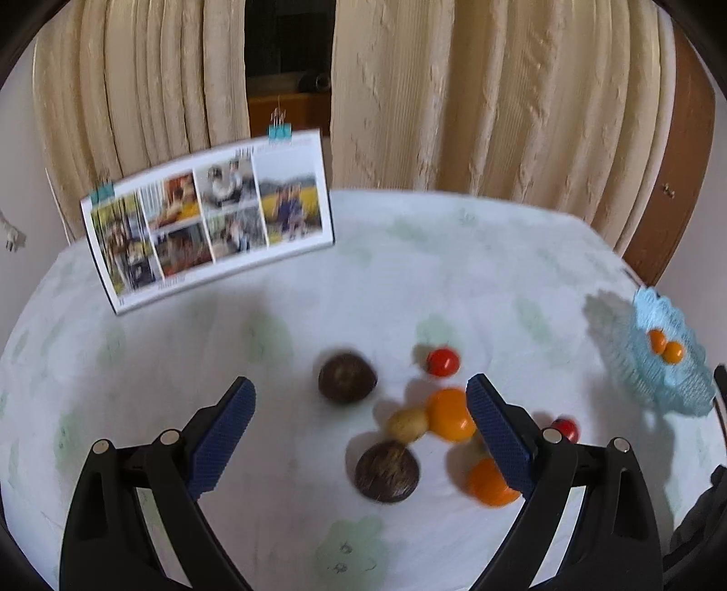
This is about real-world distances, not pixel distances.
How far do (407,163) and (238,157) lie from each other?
0.410 m

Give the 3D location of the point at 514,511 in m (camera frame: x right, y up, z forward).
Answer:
(0.107, -0.149, 0.131)

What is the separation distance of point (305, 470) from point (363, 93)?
0.638m

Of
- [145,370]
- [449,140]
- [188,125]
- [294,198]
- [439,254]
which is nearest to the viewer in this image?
[145,370]

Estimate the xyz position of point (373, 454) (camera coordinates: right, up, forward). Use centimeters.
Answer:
(0.7, -9.4, 15.1)

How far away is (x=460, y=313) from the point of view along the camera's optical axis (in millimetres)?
267

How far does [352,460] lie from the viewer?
16.5 cm

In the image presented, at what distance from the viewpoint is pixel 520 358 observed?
8.95 inches

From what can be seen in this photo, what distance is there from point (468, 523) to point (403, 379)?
12.4cm

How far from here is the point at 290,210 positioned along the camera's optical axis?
0.975ft

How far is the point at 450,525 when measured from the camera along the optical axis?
13.0cm

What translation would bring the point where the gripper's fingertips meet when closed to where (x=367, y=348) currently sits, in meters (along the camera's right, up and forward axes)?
(0.006, -0.007, 0.102)

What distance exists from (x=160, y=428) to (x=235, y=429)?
0.146 m

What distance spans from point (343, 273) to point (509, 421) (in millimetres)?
245

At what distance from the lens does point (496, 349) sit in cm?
23.5

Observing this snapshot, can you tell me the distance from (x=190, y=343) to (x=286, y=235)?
0.521 ft

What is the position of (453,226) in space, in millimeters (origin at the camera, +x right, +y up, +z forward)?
(136, 108, 387)

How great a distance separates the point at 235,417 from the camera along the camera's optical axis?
0.285 ft

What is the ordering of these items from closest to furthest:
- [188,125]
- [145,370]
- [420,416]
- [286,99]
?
[420,416] → [145,370] → [188,125] → [286,99]

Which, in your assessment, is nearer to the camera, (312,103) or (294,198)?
(294,198)

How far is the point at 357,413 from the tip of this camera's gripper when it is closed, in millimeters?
77

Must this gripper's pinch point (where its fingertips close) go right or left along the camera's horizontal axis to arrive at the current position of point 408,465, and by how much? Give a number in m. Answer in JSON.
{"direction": "right", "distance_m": 0.028}

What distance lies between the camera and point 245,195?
0.266 meters

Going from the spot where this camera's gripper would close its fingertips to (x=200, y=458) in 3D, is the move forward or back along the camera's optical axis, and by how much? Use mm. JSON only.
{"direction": "back", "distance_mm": 70}

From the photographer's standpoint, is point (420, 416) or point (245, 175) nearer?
point (420, 416)

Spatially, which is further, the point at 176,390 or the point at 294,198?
the point at 294,198

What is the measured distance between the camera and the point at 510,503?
0.446ft
